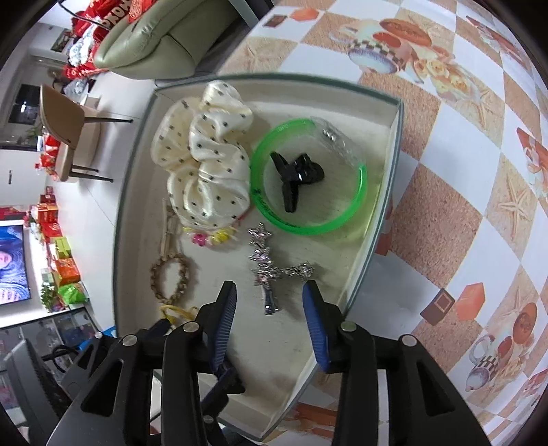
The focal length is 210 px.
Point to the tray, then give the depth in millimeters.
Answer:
(377, 212), 101 millimeters

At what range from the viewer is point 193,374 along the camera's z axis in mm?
57

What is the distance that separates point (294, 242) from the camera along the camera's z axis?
14.5 centimetres

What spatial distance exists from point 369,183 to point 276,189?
6.3 cm

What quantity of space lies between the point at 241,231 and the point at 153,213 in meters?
0.108

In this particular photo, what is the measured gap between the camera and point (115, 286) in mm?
188

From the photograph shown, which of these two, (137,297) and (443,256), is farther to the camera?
(137,297)

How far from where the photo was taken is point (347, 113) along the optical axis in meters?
0.123

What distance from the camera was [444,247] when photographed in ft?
0.358

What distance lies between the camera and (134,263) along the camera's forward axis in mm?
207

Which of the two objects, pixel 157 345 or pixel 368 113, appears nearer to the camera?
pixel 157 345

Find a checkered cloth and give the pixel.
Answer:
(462,171)

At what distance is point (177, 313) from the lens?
18.7 cm

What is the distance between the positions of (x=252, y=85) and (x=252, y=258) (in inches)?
5.08

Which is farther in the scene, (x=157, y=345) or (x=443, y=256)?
(x=443, y=256)

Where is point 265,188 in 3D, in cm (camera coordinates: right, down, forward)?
(-0.2, -3.2, 14.6)

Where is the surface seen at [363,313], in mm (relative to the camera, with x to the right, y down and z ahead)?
(68, 56, 133)

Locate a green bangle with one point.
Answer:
(362, 186)

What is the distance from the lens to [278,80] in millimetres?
114

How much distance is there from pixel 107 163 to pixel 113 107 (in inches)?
23.80

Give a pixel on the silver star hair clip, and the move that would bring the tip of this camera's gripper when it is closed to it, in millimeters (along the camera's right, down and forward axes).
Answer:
(265, 270), offset (-3, -11, 17)
